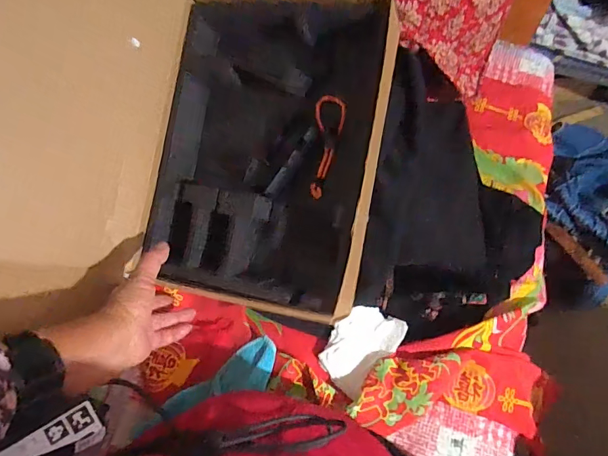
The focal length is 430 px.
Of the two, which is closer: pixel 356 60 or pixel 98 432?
pixel 98 432

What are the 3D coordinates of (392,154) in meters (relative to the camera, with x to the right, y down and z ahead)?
(0.115, -0.095, 0.548)

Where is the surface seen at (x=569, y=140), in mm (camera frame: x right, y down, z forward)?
(517, -171, 820)

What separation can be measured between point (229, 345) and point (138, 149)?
0.887 feet

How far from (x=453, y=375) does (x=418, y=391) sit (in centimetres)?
4.9

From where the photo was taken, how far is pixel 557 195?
774mm

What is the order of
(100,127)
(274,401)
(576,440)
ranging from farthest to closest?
(576,440) → (100,127) → (274,401)

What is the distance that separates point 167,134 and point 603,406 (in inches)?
39.95

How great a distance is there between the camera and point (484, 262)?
0.574 m

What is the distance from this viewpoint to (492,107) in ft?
2.378

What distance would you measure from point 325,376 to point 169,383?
0.650 ft

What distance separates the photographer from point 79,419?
1.045ft

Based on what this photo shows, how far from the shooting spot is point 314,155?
51.5cm

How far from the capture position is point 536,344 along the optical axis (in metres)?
1.025

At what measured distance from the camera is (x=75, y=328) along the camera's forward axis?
1.205ft

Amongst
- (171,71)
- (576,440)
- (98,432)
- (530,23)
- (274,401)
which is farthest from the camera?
(576,440)

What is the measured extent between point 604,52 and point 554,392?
77.8 cm

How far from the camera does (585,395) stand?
3.058 ft

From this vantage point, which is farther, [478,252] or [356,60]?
[478,252]

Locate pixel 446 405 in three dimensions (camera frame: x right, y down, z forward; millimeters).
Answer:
(183, 228, 546)

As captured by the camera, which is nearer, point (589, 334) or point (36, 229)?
point (36, 229)

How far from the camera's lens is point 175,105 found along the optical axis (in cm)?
52.8

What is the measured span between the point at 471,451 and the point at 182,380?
37.5 cm
